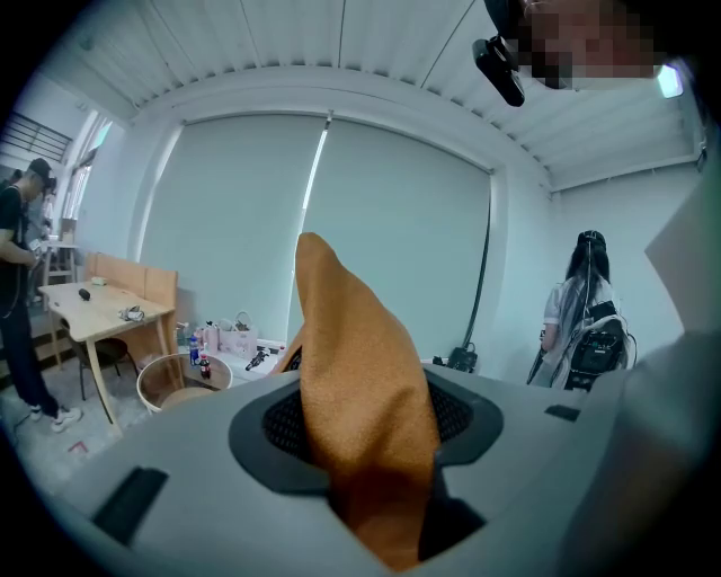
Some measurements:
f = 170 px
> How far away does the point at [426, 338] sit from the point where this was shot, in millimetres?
1501 millimetres.
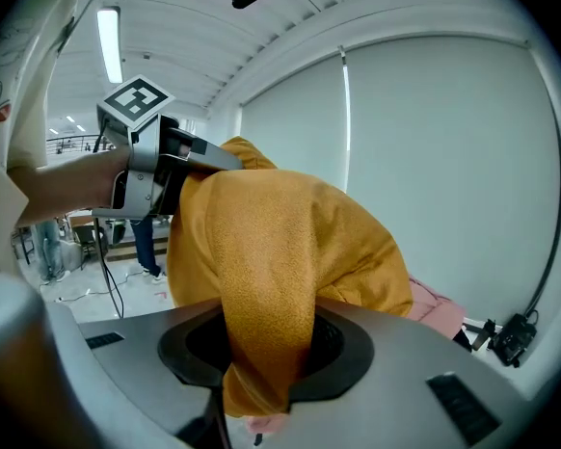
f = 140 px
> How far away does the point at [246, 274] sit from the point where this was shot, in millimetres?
70 millimetres.
